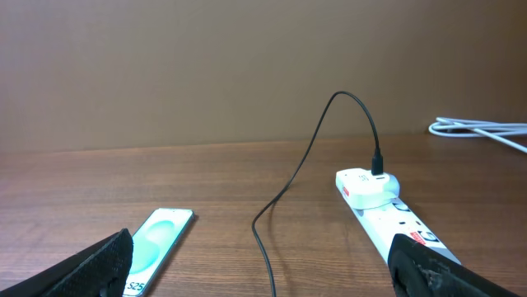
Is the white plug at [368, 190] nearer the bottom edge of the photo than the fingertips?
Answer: No.
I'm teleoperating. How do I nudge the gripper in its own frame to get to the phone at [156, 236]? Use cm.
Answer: 14.5 centimetres to the left, 19.3 centimetres down, 21.1 centimetres forward.
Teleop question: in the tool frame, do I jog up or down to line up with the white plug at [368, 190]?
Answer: Down.
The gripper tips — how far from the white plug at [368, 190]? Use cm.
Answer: 28.3 centimetres.
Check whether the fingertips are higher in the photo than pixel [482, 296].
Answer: Yes.
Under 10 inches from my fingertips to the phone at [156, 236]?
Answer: No.
